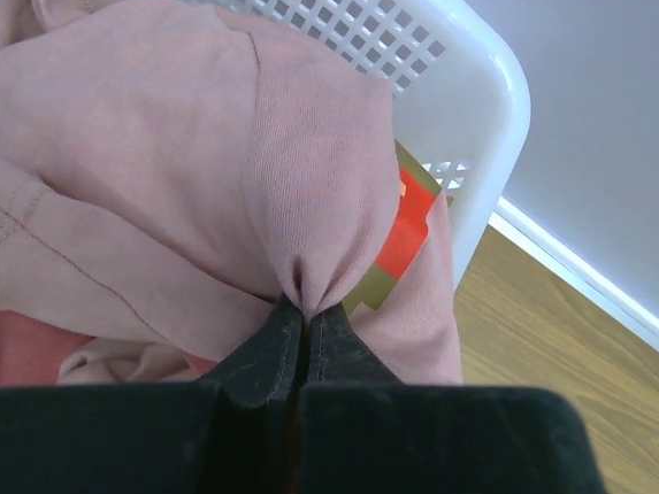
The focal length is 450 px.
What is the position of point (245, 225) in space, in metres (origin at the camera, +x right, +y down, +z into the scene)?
(-0.026, -0.007, 0.142)

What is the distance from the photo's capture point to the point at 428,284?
14.8 centimetres

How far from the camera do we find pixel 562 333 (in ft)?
1.095

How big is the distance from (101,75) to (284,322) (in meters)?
0.108

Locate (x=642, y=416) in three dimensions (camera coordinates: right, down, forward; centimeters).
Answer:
(25.2, 13.6, 35.6)

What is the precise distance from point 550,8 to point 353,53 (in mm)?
84

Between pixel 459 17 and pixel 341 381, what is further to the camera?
pixel 459 17

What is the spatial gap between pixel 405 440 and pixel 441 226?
0.135m

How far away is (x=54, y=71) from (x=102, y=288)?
2.97 inches

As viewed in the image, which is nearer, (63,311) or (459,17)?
(63,311)

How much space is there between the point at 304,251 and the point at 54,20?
0.482ft

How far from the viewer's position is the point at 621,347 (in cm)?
35.1

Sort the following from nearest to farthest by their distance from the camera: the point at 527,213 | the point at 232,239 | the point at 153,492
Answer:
the point at 153,492
the point at 232,239
the point at 527,213

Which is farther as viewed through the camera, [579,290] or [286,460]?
[579,290]

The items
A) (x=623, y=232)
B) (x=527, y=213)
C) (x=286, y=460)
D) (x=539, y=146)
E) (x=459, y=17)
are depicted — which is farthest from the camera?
(x=527, y=213)

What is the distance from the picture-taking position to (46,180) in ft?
0.499

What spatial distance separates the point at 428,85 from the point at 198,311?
0.147 meters

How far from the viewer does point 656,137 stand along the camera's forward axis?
200 mm

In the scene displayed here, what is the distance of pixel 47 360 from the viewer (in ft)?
0.567

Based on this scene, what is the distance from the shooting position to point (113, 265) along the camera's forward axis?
148 millimetres

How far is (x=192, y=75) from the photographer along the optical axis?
0.496 ft

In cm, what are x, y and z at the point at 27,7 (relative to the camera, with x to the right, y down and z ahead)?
(-12.5, -9.9, 18.5)

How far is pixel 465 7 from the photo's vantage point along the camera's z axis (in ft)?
0.598
